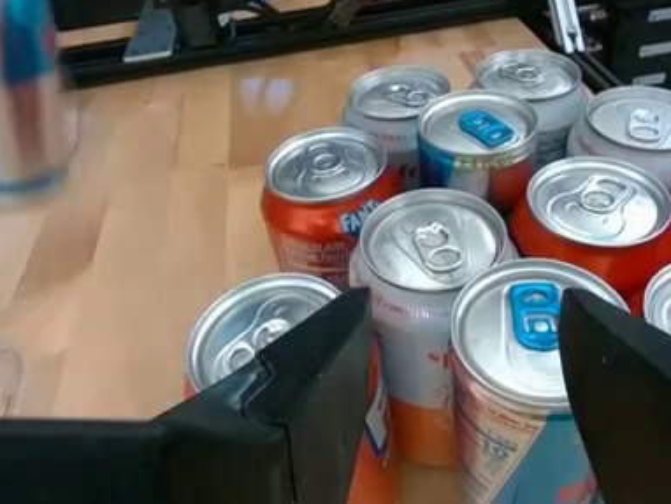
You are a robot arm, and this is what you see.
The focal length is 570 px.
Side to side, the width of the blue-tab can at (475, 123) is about 5.3 centimeters.
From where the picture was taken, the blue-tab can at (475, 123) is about 24.7 centimeters away.
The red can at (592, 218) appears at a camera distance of 21.7 centimeters.
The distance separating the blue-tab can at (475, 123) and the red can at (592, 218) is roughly 6.5 centimeters.
